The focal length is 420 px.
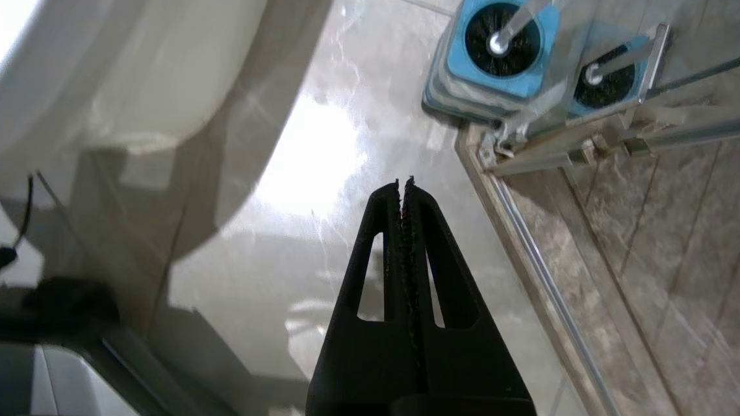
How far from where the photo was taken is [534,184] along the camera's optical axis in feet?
1.853

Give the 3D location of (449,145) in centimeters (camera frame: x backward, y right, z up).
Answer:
(-60.7, 11.2, 8.9)

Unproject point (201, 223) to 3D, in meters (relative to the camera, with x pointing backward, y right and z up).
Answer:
(-0.588, -0.240, -0.022)

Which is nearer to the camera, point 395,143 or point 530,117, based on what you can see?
point 530,117

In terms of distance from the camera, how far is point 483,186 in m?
0.573

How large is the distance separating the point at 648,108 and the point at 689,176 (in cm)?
44.9

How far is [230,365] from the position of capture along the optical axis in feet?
1.943

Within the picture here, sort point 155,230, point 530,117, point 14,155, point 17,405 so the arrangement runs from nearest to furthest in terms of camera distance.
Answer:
point 14,155 → point 17,405 → point 530,117 → point 155,230

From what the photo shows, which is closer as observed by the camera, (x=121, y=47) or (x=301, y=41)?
(x=121, y=47)

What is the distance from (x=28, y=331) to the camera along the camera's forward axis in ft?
1.134

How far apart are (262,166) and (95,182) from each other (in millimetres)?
238

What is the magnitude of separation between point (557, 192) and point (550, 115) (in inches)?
7.73

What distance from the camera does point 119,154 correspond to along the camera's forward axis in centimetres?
58.5

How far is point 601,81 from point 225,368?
1.880 ft

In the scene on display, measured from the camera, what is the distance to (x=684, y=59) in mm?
256

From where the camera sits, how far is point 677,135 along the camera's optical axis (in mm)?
244

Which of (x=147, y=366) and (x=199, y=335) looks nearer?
(x=147, y=366)

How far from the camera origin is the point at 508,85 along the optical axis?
431 mm

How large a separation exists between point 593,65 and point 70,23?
36.3 cm

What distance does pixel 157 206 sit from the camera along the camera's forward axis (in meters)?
0.585

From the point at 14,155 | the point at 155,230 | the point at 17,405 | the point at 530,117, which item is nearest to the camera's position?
the point at 14,155

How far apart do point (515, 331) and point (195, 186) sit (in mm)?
505

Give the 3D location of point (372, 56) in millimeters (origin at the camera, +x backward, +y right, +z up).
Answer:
(-601, 2, 215)
